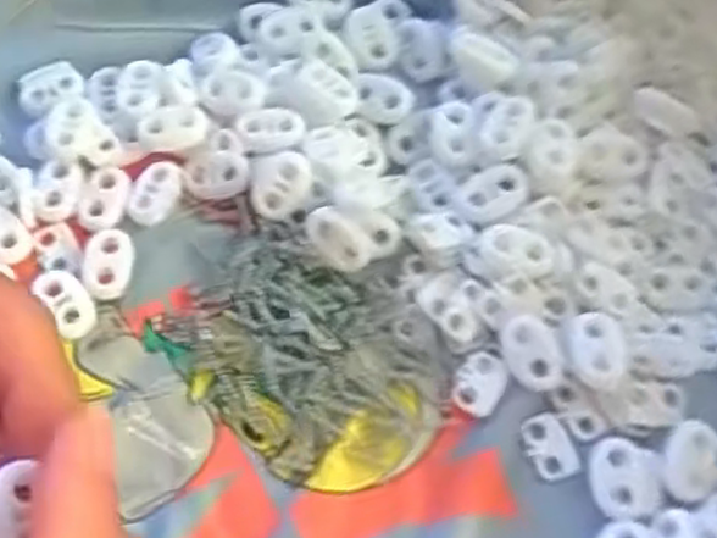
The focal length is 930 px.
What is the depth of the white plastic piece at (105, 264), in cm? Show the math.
Edge pixels: (108, 229), (108, 300)
Real span ≈ 2.2 cm
Span in the image = 300 − 229 = 71 px
Distance from the camera = focal length × real span / span in the image = 930 × 2.2 / 71 = 28.8 cm
